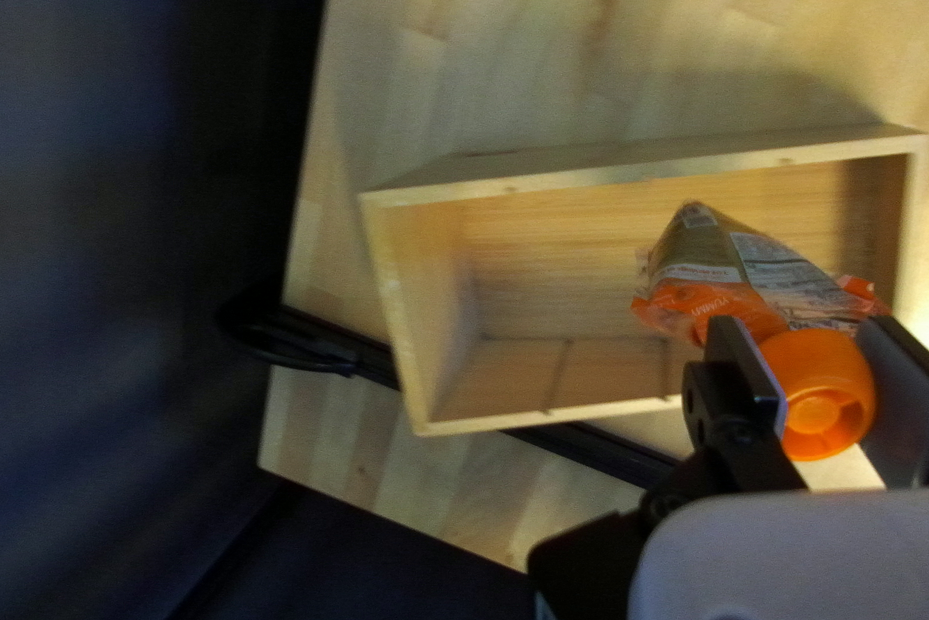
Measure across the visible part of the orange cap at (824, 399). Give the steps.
Actual size ≈ 3.1 cm
Edge pixels: (808, 329), (837, 453)
Apparent size = √((837 - 808)² + (453 - 329)²) = 127 px
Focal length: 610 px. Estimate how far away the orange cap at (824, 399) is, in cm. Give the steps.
Distance = focal length · actual size / apparent size = 610 · 3.1 / 127 = 14.9 cm
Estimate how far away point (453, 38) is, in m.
0.348
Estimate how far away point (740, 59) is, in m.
0.328
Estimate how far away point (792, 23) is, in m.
0.318
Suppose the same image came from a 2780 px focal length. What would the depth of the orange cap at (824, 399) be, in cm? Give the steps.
Distance = focal length · actual size / apparent size = 2780 · 3.1 / 127 = 67.9 cm
